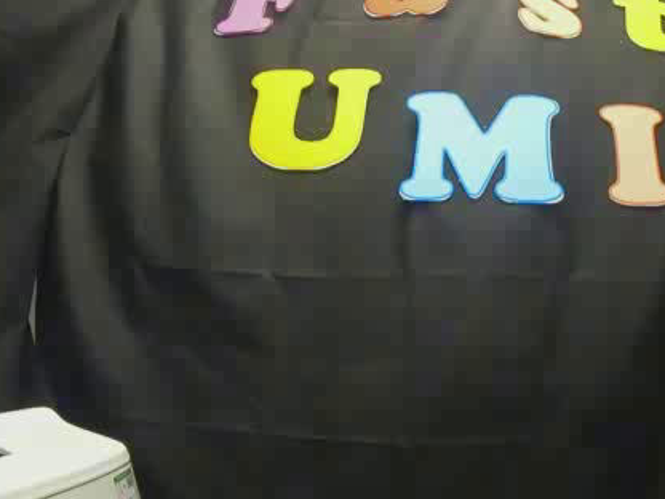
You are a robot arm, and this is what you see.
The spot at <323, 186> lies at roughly 1162 mm from the camera.
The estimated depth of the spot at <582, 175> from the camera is 1063 mm.
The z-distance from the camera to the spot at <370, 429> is 1053 mm.
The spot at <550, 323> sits 1023 mm from the camera.
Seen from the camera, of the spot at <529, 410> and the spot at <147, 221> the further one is the spot at <147, 221>.
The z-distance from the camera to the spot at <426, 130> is 1145 mm.
